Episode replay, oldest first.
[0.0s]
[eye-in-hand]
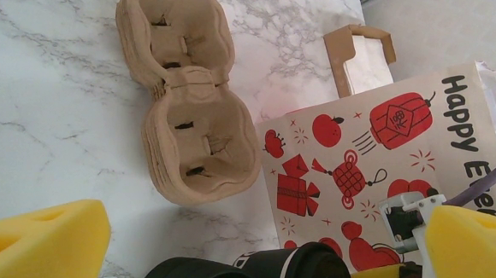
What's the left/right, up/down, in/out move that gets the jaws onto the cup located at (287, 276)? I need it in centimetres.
Roughly 1.7 cm right, 18.8 cm down and 11.4 cm forward.
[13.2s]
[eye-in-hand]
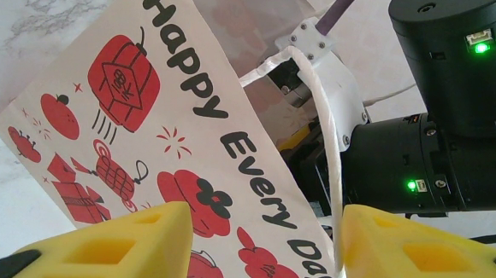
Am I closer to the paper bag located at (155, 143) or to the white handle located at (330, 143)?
My pick is the white handle.
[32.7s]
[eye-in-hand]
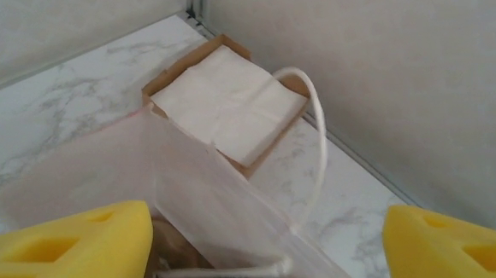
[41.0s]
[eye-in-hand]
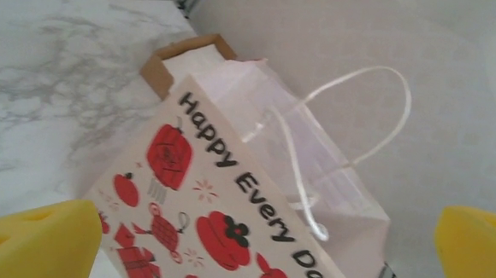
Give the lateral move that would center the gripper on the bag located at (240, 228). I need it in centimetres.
Roughly 2.3 cm left.
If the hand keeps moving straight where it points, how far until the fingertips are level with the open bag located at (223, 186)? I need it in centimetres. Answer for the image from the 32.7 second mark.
That'd be 12.6 cm.
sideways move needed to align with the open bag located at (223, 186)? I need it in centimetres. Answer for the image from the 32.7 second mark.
3.4 cm left.
